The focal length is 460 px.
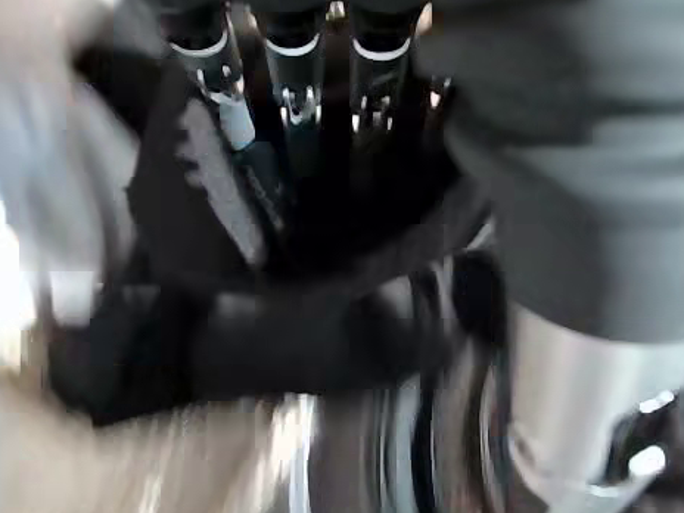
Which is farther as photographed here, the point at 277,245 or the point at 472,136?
the point at 277,245

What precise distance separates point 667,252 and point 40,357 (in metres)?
0.239

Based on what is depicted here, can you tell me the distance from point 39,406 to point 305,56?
0.706 ft

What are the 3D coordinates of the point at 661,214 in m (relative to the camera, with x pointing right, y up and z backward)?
(0.041, 0.005, -0.063)

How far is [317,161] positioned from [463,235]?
0.053 metres

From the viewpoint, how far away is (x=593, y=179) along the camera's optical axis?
6.3 cm

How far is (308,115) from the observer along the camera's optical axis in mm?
129

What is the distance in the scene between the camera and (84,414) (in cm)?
21.4

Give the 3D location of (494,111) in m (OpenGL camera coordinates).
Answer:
(0.021, 0.020, -0.067)

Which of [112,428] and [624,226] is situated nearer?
[624,226]

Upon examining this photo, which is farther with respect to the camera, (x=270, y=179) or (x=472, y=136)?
(x=270, y=179)

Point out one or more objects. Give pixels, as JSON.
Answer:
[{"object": "dark cloth", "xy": [271, 279]}]

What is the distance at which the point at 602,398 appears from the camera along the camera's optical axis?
0.301 ft

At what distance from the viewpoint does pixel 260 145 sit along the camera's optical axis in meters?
0.141

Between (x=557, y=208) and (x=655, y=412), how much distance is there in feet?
0.205

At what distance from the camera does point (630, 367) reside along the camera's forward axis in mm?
85

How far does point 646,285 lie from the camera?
2.84 inches

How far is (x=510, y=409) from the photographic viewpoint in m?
0.109
